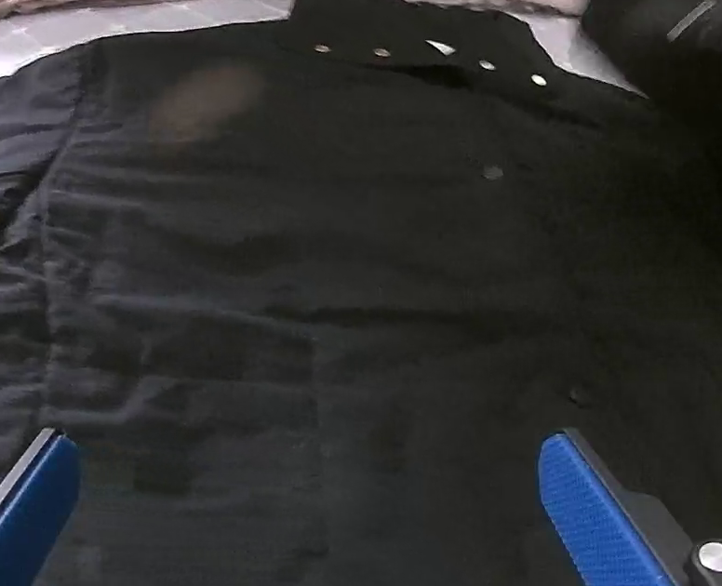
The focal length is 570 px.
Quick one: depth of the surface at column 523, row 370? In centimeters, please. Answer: 28.1 cm.
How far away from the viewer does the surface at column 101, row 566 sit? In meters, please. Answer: 0.167 m.
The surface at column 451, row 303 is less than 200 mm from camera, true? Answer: No.
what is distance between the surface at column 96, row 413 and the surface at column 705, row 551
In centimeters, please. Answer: 20.5 cm.
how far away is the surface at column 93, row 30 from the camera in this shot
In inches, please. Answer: 17.7 in.
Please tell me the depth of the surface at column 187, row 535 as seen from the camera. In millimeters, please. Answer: 187 mm.
